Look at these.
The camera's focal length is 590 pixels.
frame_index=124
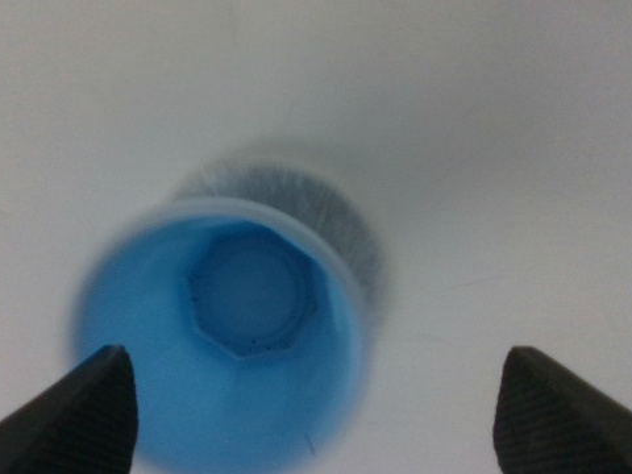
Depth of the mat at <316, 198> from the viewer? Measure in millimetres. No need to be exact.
Around 208 mm
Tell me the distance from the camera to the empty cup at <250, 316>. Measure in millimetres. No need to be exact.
Around 210 mm
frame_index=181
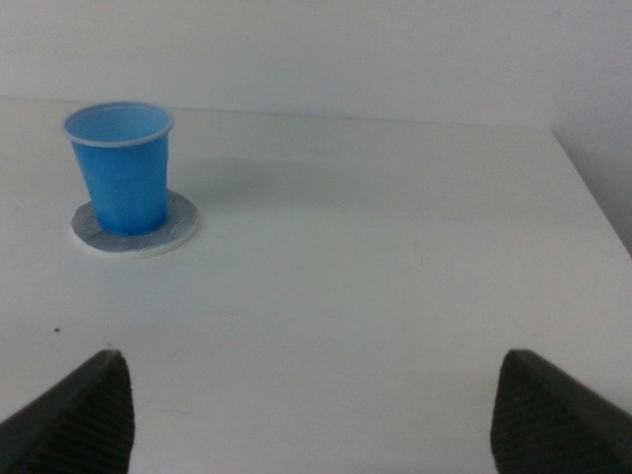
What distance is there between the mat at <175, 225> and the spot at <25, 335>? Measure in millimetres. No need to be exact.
Around 133 mm
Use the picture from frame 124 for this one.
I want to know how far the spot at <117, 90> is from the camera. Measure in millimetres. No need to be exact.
Around 203 mm
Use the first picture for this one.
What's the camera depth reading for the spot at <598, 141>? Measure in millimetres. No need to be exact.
Around 207 mm
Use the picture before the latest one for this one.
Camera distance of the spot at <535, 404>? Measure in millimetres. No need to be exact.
Around 104 mm
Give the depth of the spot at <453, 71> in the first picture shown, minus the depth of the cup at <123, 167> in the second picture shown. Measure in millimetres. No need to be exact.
-163 mm
